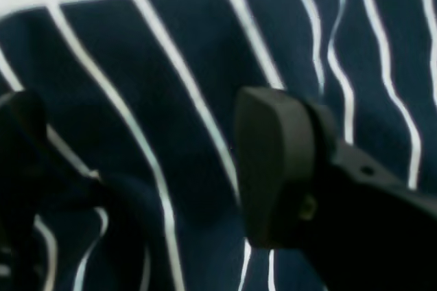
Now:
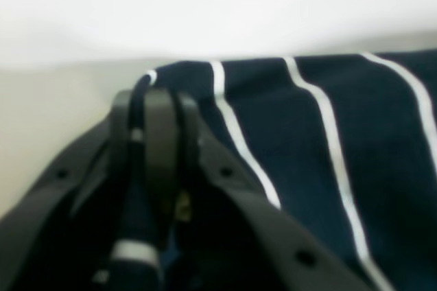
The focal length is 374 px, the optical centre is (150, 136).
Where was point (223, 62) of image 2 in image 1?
[60, 25]
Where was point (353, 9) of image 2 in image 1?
out of view
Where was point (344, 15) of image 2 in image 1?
out of view
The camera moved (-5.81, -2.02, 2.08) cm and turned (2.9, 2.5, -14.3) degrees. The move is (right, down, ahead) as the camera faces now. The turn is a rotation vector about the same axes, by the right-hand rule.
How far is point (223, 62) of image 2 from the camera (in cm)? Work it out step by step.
In image 1: (60, 25)
Lens distortion: small
Without the rotation = (60, 25) rotated by (-2.9, -2.5, 14.3) degrees = (72, 24)
Shift in x = 72 - 223 = -151 px
Pixels from centre = 72 - 150 = -78 px
Depth = (focal length * move right - pixels from centre * move ahead) / shift = (374 * (-5.81) - (-78) * 2.08) / (-151) = (-2172.94 - (-162.24)) / (-151) = -2010.7 / (-151) = 13.3 cm
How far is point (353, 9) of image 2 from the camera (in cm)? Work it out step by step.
In image 1: out of view, so can't triangulate
Depth: about 14.2 cm
